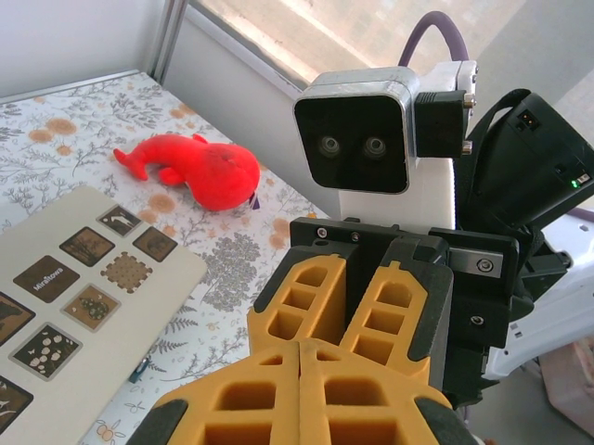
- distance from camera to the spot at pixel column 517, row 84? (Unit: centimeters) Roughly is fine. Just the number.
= 66
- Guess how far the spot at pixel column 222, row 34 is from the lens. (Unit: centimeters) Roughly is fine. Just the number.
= 80
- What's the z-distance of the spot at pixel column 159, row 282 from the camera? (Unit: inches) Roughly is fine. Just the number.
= 16
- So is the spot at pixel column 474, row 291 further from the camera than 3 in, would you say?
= Yes.
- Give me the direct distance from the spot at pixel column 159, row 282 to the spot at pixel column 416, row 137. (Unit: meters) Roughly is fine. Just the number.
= 0.34
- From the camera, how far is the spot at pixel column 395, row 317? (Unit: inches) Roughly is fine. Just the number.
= 4
